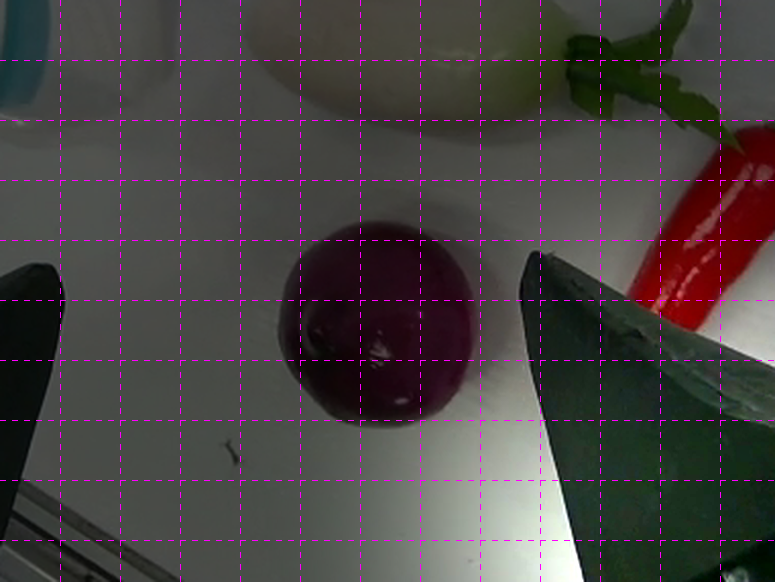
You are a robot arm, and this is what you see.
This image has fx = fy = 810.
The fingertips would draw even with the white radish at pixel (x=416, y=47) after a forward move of 13.3 cm.
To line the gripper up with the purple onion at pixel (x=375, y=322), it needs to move 2.5 cm to the right.
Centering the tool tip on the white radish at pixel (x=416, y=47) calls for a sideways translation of 4.0 cm to the right.
